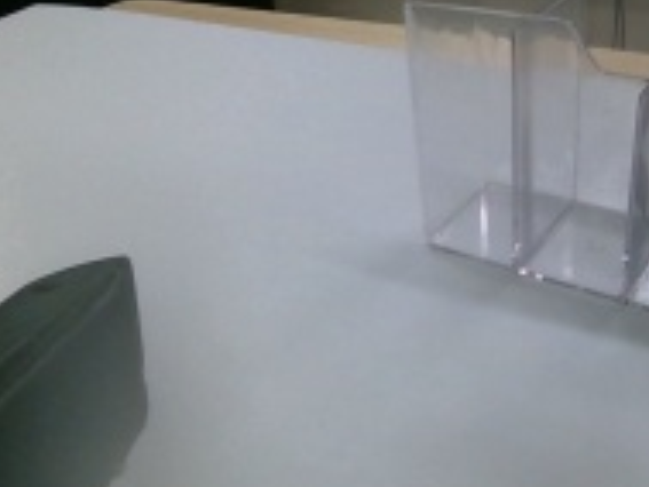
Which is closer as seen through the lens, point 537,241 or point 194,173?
point 537,241

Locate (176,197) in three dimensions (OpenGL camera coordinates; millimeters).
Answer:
(-68, 22, -365)

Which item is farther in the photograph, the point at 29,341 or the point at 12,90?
the point at 12,90

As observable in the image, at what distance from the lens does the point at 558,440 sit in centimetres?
21.0

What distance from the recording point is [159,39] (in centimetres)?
56.4

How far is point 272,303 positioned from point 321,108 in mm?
173

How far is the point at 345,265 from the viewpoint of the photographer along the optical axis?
0.299 meters

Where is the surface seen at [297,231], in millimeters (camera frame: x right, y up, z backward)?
(-11, 5, -325)

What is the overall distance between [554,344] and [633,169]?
0.208ft

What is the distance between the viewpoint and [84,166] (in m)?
0.407

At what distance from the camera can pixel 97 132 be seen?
17.37 inches

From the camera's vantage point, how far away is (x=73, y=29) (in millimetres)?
612

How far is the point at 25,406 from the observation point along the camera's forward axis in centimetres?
7.2

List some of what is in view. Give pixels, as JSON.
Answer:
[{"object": "clear organizer", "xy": [602, 142]}]

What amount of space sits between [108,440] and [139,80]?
443 mm

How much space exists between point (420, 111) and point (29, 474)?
214 millimetres

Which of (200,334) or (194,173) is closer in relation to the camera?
(200,334)

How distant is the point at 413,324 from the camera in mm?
263
